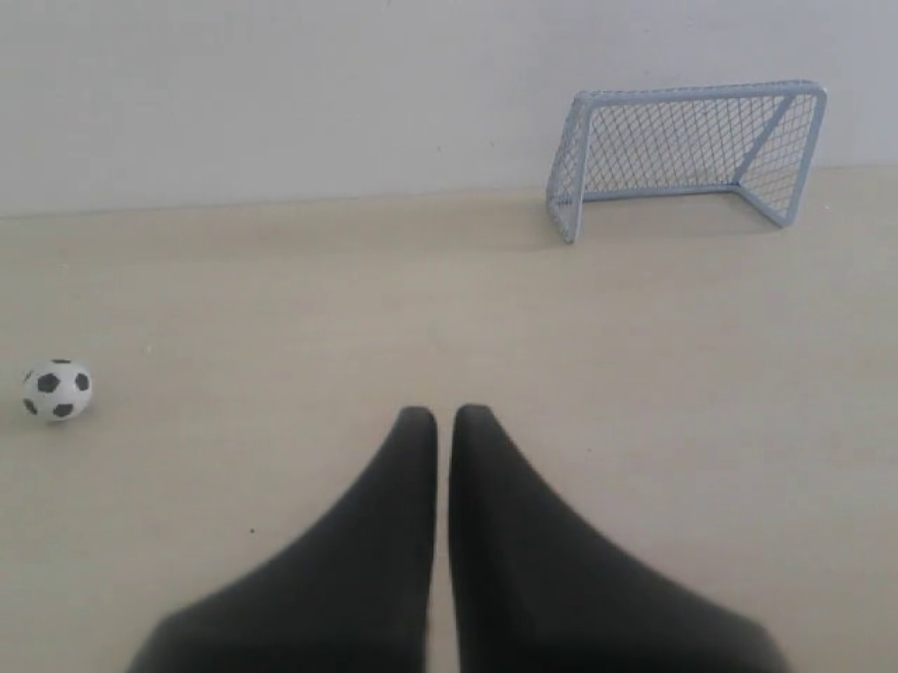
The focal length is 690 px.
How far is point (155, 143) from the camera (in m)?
0.633
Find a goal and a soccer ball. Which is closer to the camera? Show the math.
Goal: at (688, 156), depth ~ 68.3 cm
Soccer ball: at (56, 391), depth ~ 40.8 cm
Depths: 40.8 < 68.3
Closer to the camera: soccer ball
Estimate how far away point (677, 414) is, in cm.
40.9
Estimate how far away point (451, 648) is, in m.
0.287
